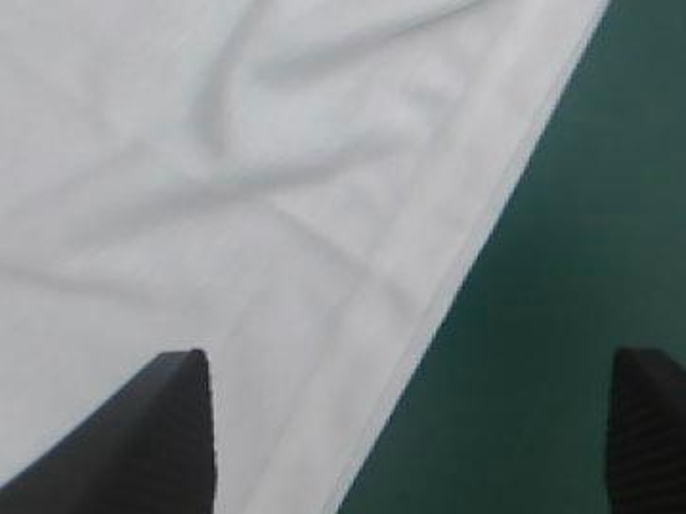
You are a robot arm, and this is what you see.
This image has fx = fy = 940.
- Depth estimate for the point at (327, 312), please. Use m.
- 0.290 m, roughly.
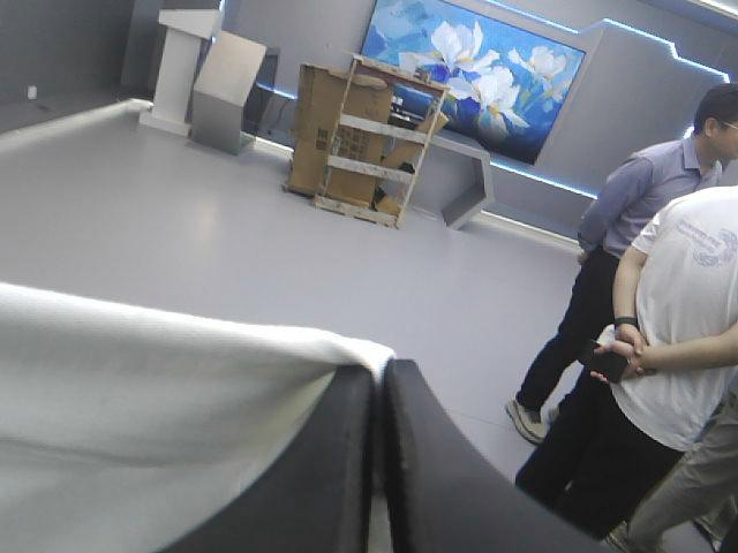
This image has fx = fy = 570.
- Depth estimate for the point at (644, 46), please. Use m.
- 5.226 m, roughly.
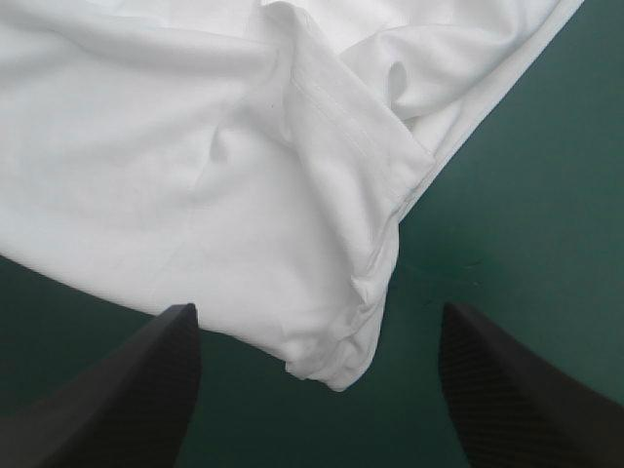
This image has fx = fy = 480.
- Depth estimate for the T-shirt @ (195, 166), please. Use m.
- 0.283 m, roughly.
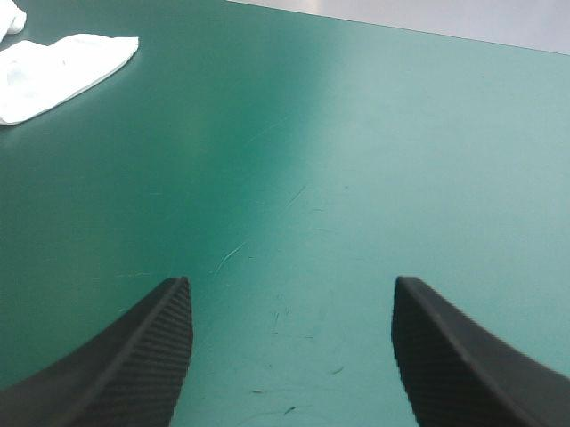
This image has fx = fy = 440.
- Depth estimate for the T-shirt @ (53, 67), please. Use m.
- 0.458 m, roughly.
